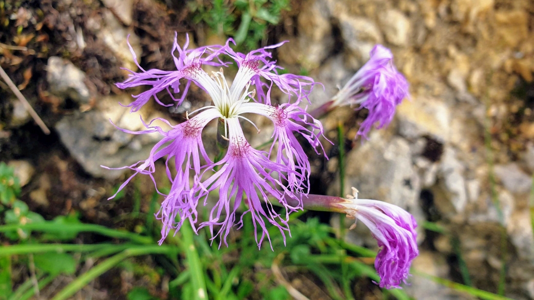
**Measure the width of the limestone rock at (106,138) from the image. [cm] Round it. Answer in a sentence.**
To grasp the limestone rock at (106,138), the gripper must open about 3 centimetres.

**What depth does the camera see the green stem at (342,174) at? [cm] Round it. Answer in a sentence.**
From the lens, the green stem at (342,174) is about 10 centimetres away.

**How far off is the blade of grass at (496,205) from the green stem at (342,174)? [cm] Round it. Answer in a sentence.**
The blade of grass at (496,205) lies at a distance from the green stem at (342,174) of about 6 centimetres.

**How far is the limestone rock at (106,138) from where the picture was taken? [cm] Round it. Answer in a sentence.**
The estimated depth of the limestone rock at (106,138) from the camera is 11 centimetres.

